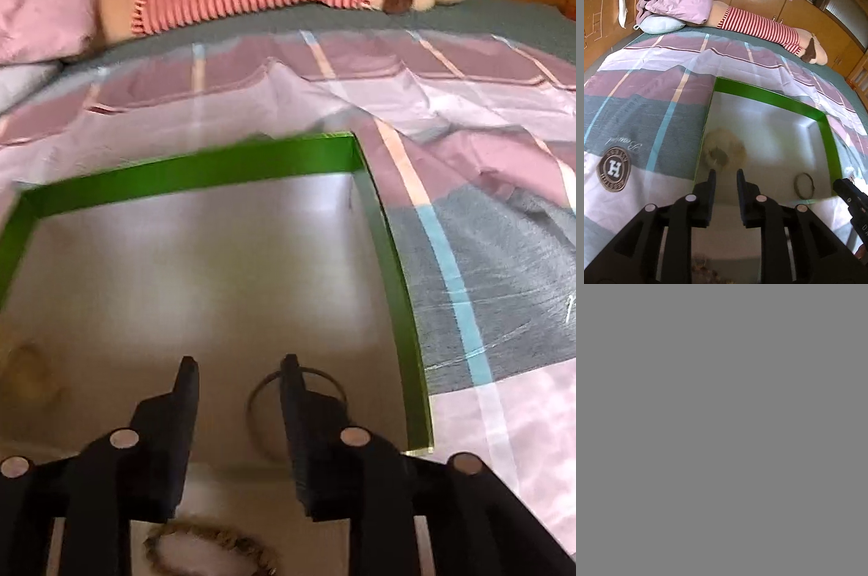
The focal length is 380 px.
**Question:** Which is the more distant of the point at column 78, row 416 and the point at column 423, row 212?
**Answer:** the point at column 423, row 212

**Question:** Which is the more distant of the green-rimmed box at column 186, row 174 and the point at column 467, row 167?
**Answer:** the point at column 467, row 167

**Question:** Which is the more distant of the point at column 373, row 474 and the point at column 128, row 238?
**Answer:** the point at column 128, row 238

